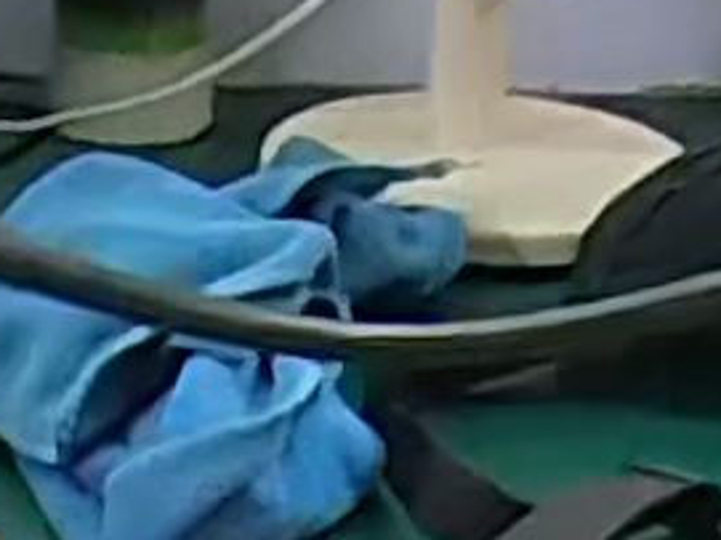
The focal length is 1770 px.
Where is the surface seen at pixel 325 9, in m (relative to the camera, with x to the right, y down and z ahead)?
(-0.016, -0.123, 0.840)

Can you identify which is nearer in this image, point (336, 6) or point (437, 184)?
point (437, 184)

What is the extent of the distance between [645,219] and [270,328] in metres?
0.380

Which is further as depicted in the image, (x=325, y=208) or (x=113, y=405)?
(x=325, y=208)

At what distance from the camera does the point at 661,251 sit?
627mm

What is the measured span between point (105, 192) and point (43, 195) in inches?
0.82

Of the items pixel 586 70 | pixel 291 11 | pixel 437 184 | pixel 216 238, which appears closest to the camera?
pixel 216 238

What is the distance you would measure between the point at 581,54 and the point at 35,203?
40.0 cm

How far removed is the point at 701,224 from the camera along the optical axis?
0.632m

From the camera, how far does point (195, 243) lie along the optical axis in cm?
56.0

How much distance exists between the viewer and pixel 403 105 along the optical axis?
34.03 inches

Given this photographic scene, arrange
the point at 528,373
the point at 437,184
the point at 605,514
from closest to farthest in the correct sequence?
the point at 605,514
the point at 528,373
the point at 437,184

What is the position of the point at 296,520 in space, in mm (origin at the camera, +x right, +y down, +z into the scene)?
(-18, 69, 496)

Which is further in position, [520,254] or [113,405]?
[520,254]

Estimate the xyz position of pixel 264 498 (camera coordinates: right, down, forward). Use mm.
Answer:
(-26, 62, 487)

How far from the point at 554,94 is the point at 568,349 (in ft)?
1.140

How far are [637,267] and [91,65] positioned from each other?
33.5cm

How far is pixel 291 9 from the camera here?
830mm

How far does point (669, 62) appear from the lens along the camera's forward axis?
3.062 feet

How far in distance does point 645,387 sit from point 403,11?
0.966 feet

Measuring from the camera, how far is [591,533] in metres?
0.500

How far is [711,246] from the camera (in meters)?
0.632

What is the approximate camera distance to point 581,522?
0.498m
